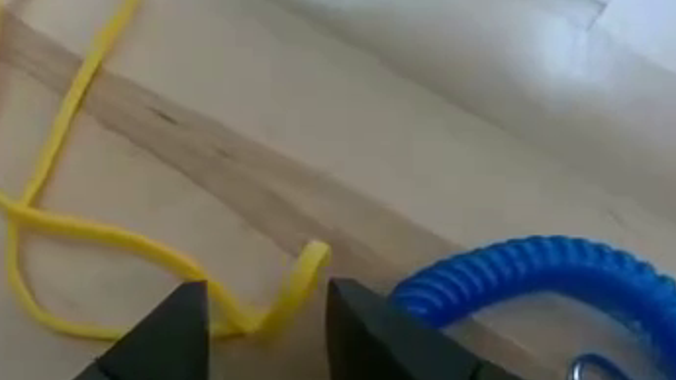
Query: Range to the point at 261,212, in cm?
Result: It's 13.3 cm away.
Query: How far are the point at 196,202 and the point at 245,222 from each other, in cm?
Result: I'd say 1.1 cm.
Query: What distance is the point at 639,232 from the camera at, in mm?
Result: About 148 mm from the camera.
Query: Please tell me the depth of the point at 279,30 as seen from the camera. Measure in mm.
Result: Roughly 163 mm from the viewpoint.
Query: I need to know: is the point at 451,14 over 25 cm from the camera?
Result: no
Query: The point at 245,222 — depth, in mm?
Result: The depth is 131 mm.
